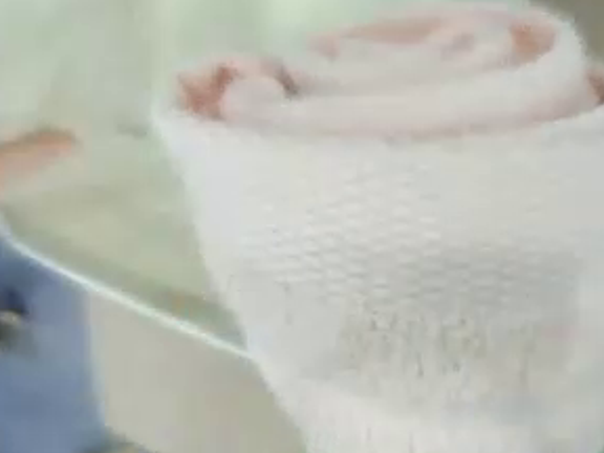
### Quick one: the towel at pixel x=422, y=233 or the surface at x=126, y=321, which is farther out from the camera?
Comparing how far the surface at x=126, y=321 and the towel at pixel x=422, y=233 are from the camera, the farther is the surface at x=126, y=321.

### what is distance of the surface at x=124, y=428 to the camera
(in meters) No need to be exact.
The depth of the surface at x=124, y=428 is 0.65 meters.

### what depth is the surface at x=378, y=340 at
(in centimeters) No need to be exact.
The surface at x=378, y=340 lies at roughly 10 centimeters from the camera.

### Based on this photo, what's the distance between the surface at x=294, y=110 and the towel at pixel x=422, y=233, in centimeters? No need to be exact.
The Euclidean distance from the surface at x=294, y=110 to the towel at pixel x=422, y=233 measures 2 centimeters.

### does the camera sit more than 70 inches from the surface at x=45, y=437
Yes.

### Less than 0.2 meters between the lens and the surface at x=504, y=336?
Yes.

